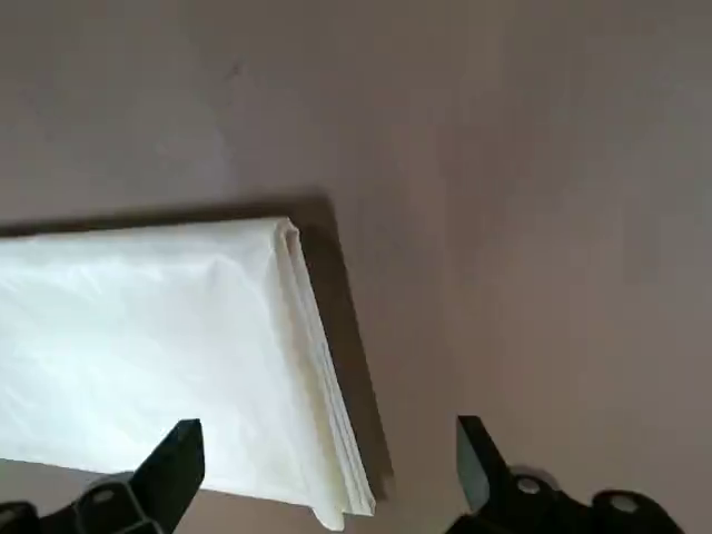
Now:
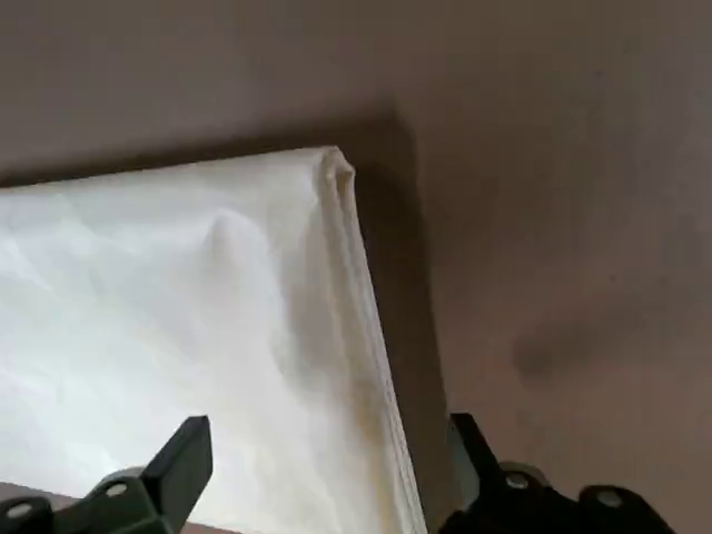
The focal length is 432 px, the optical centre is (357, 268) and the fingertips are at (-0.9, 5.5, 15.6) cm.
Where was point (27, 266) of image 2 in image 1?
[75, 286]
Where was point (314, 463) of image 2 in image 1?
[282, 425]
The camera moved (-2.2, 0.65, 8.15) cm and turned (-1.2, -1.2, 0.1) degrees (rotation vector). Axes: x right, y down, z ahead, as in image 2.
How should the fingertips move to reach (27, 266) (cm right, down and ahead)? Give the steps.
Same point in image 1: (75, 286)
Lens distortion: small
Without the rotation = (75, 286) rotated by (1.2, 1.2, -0.1) degrees = (88, 277)
Shift in x = 88 - 27 = 61 px
Pixels from centre = 88 - 357 = -269 px
Depth = (focal length * move right - pixels from centre * move ahead) / shift = (432 * (-2.2) - (-269) * 8.15) / 61 = (-950.4 - (-2192.35)) / 61 = 1241.95 / 61 = 20.4 cm
Right of the camera ≈ -15.8 cm
Down from the camera ≈ -0.1 cm
Offset = (right, down, depth) - fingertips = (-15.8, -0.1, 20.4) - (-0.9, 5.5, 15.6) = (-14.9, -5.6, 4.8) cm
If I closed now, would that point be between the fingertips? no
